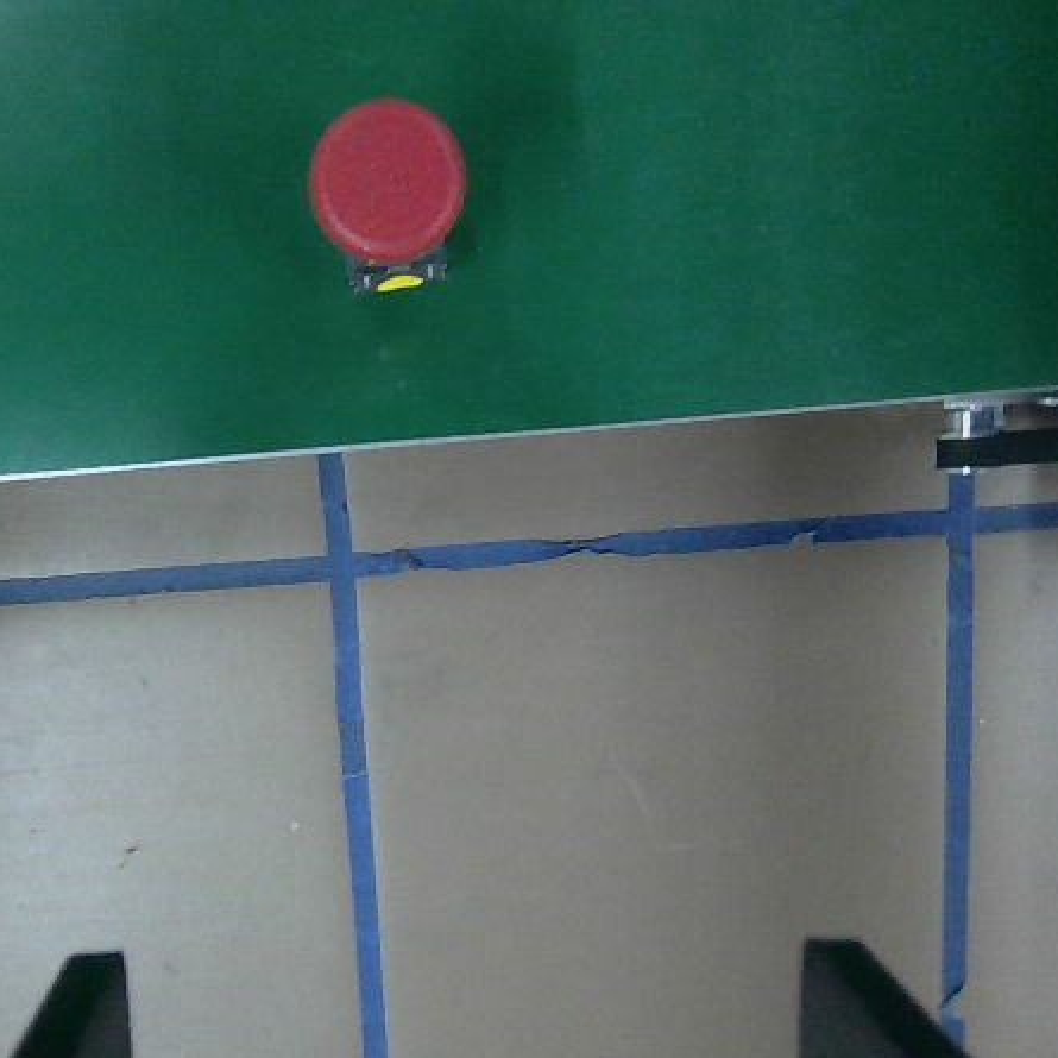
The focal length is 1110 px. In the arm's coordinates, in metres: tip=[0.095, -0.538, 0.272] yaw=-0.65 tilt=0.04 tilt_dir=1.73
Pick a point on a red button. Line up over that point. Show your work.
Red button: at (388, 167)
Where the gripper would land: (426, 655)
Error right in the image ≈ -0.010 m
Error up in the image ≈ 0.153 m
Image right, in the arm's axes = (cos(yaw), sin(yaw)) = (cos(-0.65), sin(-0.65)) = (0.796, -0.605)
Image up, in the arm's axes = (-sin(yaw), cos(yaw)) = (0.605, 0.796)
Move = error right × image right + error up × image up = -0.010 × (0.796, -0.605) + 0.153 × (0.605, 0.796) = (0.085, 0.128) m
New position = tip + move = (0.095, -0.538) + (0.085, 0.128) = (0.180, -0.410) m
Length of the move = √(0.085² + 0.128²) = 0.154 m
Lined up to begin with (within 0.02 m)? 0.154 ≥ 0.02, so no
